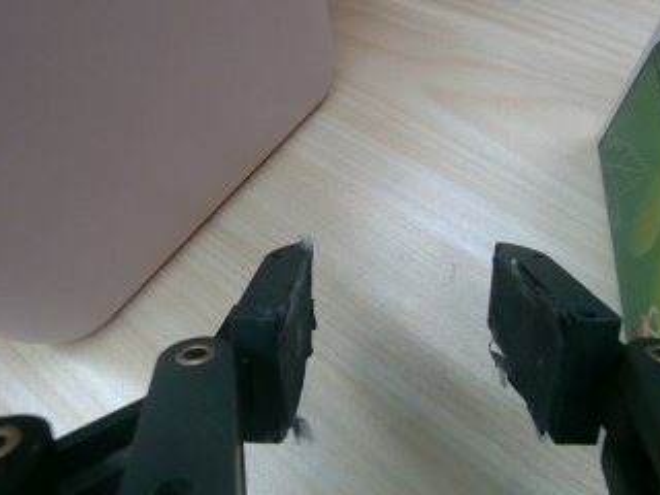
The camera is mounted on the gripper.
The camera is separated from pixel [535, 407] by 78 mm.
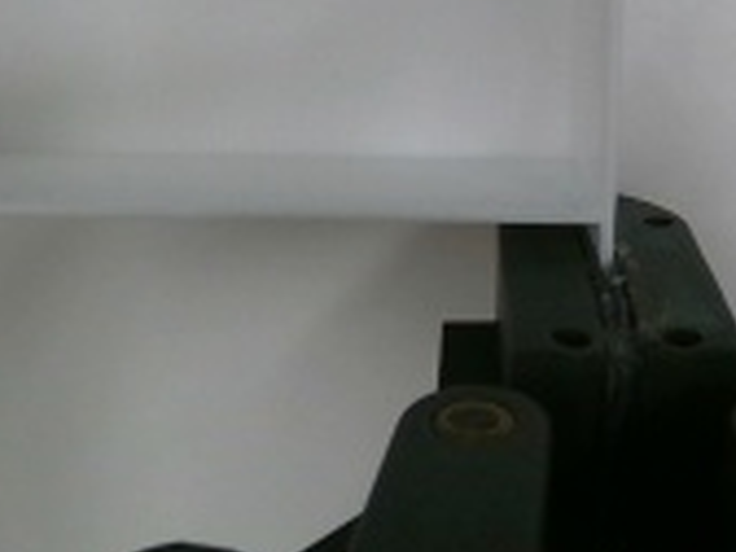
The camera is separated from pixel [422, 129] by 155 mm.
